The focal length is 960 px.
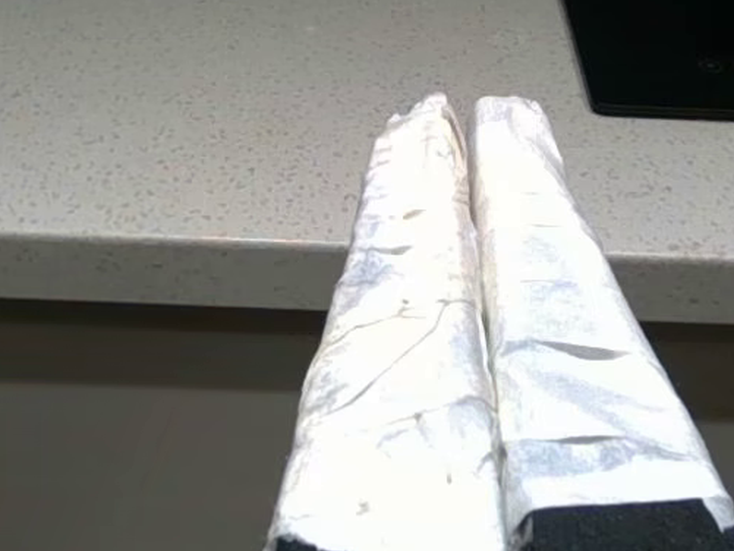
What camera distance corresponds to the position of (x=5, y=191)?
43.0 centimetres

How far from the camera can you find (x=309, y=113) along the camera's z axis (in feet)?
1.57

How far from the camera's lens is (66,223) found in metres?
0.41

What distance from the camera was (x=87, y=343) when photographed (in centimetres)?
48.9

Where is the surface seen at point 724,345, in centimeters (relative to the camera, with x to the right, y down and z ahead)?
(17.9, 3.4, 48.0)

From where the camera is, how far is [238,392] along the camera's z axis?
508mm

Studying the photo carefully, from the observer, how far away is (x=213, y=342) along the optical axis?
48.4cm

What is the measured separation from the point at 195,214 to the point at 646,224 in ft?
0.66

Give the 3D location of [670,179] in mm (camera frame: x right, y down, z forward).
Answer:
(144, -46, 448)

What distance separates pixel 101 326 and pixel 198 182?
0.10 m

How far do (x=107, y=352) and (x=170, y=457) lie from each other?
0.09 metres

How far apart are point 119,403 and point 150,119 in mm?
156

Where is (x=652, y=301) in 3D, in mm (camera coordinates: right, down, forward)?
(127, 10, 427)

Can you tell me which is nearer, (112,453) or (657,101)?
(657,101)

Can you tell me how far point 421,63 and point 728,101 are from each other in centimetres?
16.3

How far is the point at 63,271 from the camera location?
0.42 m

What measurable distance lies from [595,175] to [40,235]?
253 mm

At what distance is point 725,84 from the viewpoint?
0.50m

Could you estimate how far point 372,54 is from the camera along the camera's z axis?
521 millimetres
